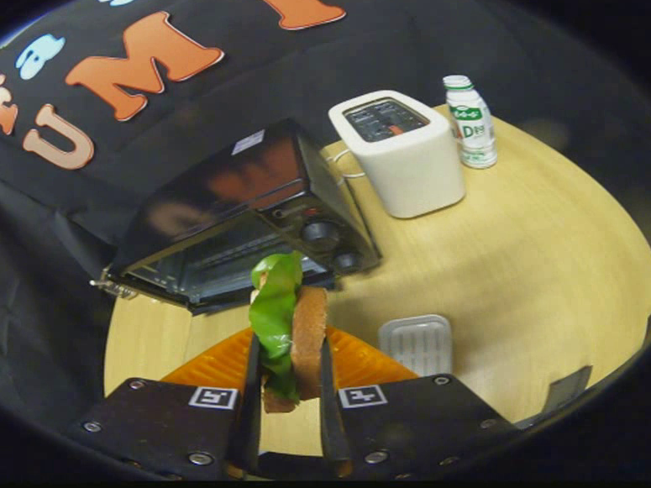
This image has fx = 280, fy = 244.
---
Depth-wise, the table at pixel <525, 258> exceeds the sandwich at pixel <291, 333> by 14 cm.
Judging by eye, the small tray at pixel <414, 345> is 26 cm from the camera.
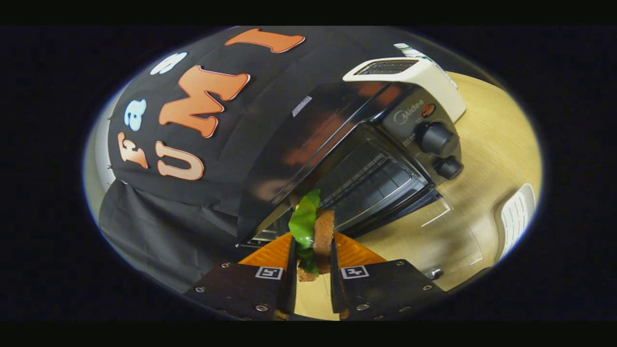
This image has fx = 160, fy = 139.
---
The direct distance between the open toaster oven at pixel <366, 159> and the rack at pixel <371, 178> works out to 4 cm.
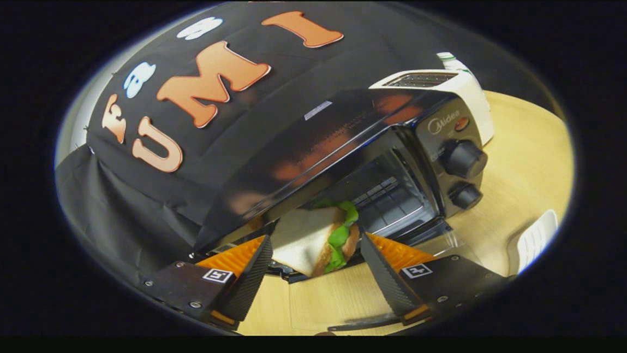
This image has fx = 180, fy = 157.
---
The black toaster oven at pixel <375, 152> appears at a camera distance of 11 cm.
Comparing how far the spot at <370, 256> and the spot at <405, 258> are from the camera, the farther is the spot at <370, 256>.
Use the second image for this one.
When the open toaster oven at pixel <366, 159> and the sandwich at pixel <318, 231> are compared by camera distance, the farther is the open toaster oven.
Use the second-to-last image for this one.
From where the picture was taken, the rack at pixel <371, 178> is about 23 cm away.
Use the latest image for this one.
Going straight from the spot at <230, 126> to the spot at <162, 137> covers 32 cm.
